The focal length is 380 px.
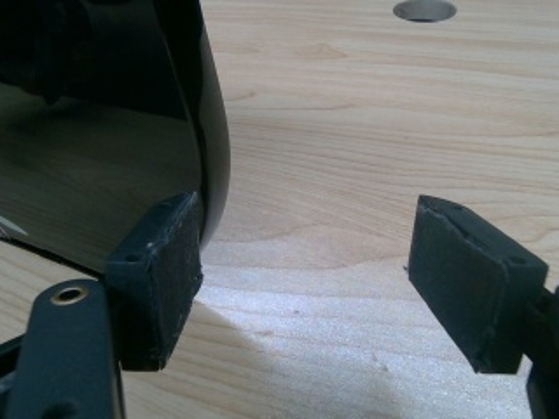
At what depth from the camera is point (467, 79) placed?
9.33 inches

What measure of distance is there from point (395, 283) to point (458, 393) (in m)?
0.04

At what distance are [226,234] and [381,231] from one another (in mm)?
68

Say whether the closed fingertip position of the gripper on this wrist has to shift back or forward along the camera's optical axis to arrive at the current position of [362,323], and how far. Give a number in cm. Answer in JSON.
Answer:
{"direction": "forward", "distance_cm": 2.5}

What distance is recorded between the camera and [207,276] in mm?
157

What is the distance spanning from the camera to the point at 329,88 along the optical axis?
245 mm

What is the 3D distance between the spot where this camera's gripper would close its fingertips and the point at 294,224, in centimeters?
5.9

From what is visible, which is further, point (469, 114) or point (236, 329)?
point (469, 114)

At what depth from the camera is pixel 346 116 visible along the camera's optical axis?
223 mm

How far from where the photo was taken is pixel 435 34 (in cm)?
28.1

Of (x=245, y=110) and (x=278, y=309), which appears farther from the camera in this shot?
(x=245, y=110)

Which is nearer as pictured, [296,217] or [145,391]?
[145,391]

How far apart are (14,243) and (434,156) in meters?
0.21

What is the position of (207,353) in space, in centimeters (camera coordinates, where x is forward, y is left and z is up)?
(13.5, 2.6, -5.2)

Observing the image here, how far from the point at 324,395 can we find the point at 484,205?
109 mm

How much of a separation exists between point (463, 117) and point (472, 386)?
0.482 ft

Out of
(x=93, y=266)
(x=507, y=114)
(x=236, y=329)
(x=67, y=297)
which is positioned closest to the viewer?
(x=67, y=297)

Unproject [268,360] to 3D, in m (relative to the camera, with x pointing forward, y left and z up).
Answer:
(0.131, 0.004, -0.052)

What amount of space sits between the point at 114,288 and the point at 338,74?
226 millimetres

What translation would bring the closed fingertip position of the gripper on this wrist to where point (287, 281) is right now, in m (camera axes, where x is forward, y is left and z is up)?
(0.039, 0.004, -0.022)

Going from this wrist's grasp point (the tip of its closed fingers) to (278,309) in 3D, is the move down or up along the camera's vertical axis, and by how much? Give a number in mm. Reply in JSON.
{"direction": "down", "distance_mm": 32}

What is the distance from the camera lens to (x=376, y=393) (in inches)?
4.77

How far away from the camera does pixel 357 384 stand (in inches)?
4.86

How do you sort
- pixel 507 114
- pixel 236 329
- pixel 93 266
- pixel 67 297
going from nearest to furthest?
1. pixel 67 297
2. pixel 236 329
3. pixel 93 266
4. pixel 507 114

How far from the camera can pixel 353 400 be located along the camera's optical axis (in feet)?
0.40

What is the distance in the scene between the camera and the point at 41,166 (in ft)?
0.43

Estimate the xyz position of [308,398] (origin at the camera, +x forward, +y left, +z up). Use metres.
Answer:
(0.122, -0.009, -0.061)
